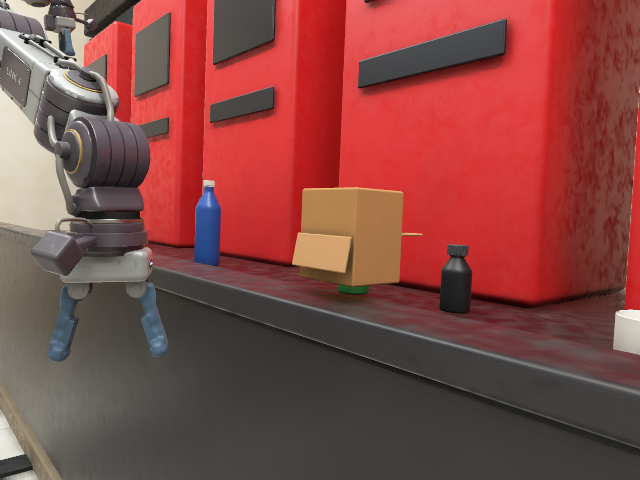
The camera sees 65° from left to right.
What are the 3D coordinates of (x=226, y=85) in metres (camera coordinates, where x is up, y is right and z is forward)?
(0.605, -0.366, 1.963)

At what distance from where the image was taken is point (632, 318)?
69.3cm

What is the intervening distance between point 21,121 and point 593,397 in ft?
16.150

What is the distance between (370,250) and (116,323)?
0.921 meters

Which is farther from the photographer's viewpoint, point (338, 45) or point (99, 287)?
point (338, 45)

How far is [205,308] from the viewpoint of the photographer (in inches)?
39.46

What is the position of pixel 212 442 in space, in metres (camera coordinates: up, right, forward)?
(-0.396, -0.210, 0.981)

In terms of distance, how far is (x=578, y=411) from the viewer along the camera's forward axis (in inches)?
17.37

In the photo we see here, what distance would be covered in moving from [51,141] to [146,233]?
11.2cm

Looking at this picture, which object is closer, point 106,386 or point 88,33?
point 106,386

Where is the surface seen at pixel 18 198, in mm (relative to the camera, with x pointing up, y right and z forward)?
(359, -2605, 4332)

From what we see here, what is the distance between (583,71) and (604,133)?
184mm

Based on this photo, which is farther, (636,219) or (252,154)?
(252,154)

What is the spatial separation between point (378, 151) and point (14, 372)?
225.2 centimetres

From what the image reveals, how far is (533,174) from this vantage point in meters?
1.032

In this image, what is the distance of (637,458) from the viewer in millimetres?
424

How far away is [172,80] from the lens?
7.660 ft

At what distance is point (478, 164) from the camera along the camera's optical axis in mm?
1126

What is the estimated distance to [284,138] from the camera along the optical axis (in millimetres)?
1676

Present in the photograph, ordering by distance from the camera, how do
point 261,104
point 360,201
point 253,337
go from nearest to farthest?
1. point 360,201
2. point 253,337
3. point 261,104

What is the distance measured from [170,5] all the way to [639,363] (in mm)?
2445

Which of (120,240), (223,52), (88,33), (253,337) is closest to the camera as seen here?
(120,240)

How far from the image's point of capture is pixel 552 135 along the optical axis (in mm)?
1039
